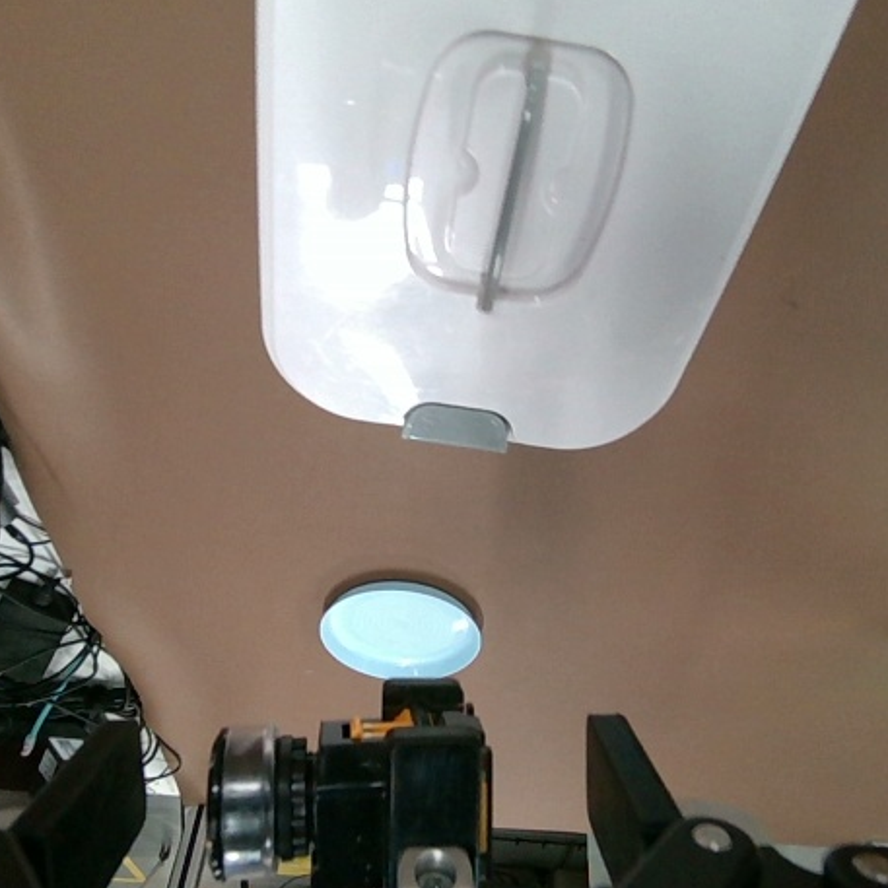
<question>Estimate the straight-line distance from the gripper tips to the white box at (527,204). Measure in centimetres. Leave out the unit.</question>
<answer>27.4</answer>
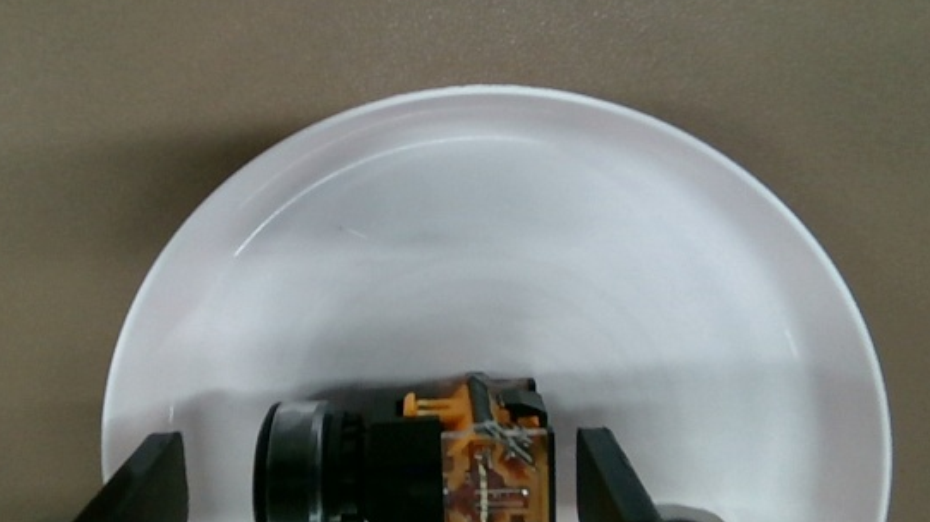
<question>Estimate the straight-line distance from the gripper tips to the orange switch at (407,486). Measure in centimetres. Leave out the unit.</question>
<answer>1.7</answer>
